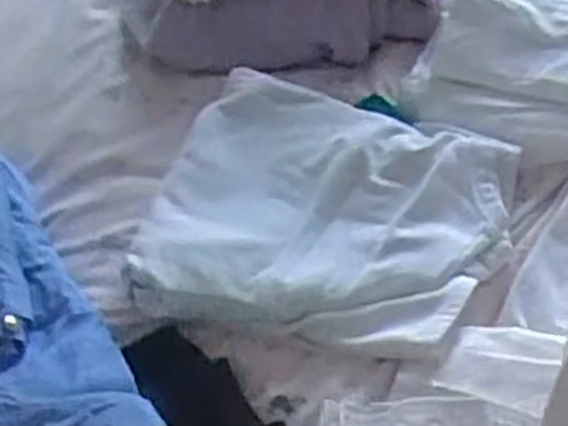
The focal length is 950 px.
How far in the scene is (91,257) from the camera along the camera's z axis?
92.0 cm

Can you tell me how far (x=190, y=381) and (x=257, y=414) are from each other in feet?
0.21

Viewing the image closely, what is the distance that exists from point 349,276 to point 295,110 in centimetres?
18.6

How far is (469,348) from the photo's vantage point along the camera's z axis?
2.489 feet

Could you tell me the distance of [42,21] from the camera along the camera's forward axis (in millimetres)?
1094

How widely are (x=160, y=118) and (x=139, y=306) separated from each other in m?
0.21

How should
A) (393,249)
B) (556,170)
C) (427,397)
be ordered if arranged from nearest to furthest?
1. (427,397)
2. (393,249)
3. (556,170)

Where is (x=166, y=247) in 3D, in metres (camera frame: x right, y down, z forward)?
(-0.102, 0.031, 0.845)

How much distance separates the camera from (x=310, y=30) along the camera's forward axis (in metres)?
0.98

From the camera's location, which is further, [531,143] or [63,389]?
[531,143]

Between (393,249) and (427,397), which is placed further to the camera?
(393,249)

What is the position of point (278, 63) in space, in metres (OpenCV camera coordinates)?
(-0.004, -0.148, 0.986)

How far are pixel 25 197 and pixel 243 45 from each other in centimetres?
25.7

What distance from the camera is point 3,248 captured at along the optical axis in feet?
2.84

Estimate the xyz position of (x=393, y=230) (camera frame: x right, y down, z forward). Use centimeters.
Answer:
(9.7, 1.5, 83.7)

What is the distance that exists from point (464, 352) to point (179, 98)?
39.0 cm

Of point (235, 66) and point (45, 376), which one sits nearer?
point (45, 376)

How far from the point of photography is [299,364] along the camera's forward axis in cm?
81.6

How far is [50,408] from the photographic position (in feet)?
2.50

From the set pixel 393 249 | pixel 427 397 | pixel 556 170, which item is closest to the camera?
pixel 427 397

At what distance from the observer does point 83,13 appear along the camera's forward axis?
108.0 centimetres

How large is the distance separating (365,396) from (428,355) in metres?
0.06

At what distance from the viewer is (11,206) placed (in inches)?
35.60
